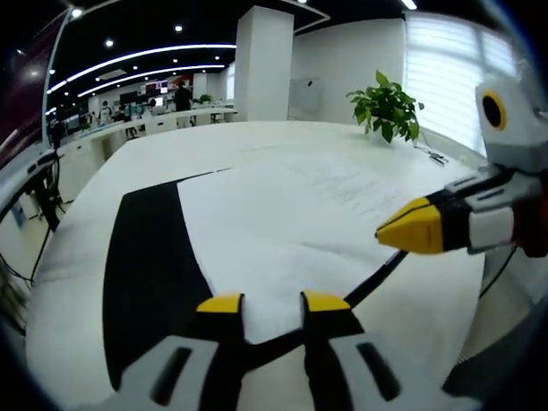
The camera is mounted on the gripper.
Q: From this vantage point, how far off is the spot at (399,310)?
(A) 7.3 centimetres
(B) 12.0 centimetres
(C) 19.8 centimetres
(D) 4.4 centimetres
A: (B)
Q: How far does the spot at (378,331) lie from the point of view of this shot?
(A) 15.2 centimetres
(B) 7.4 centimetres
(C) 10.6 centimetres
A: (C)
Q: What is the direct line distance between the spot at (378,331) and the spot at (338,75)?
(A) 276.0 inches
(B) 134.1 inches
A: (B)
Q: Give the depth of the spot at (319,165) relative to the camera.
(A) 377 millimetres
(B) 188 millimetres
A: (A)
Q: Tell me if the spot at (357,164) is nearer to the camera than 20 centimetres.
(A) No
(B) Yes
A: (A)
